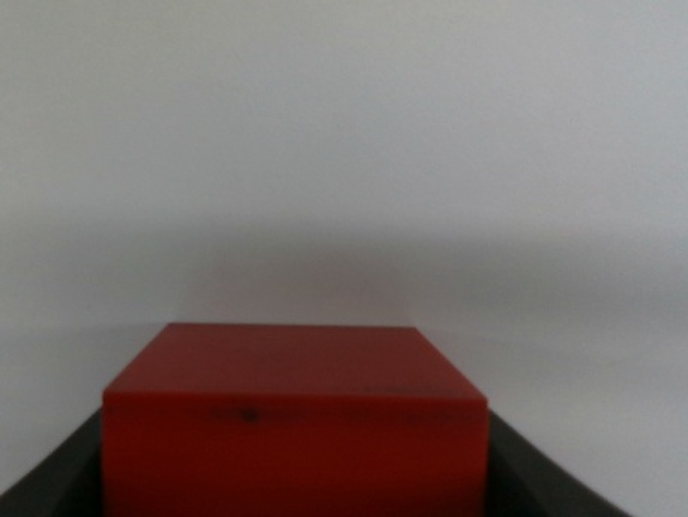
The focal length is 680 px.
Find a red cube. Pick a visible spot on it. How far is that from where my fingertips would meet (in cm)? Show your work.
Where the fingertips would meet: at (304, 450), depth: about 11.9 cm
Red cube: at (293, 433), depth: about 9.5 cm
Forward = object depth - fingertip depth = 9.5 - 11.9 = -2.4 cm
Right of the fingertips: about -0.3 cm
Down from the fingertips: about -0.9 cm
Total distance = sqrt(forward^2 + right^2 + down^2) = sqrt((-2.4)^2 + (-0.3)^2 + (-0.9)^2) = 2.6 cm
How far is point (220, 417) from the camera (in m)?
0.10
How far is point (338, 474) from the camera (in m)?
0.10
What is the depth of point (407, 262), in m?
0.14
